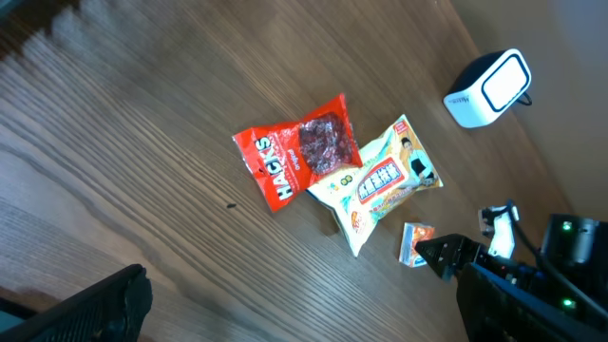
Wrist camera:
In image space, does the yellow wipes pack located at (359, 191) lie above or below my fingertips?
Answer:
above
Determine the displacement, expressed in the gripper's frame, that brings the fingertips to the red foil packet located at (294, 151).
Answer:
left: 0.5 inches, down: 3.3 inches, forward: 12.1 inches
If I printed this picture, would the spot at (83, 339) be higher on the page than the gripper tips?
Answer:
no
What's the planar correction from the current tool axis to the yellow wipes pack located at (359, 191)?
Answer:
right: 3.2 inches, down: 6.3 inches
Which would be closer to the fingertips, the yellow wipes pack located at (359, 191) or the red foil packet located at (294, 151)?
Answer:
the red foil packet
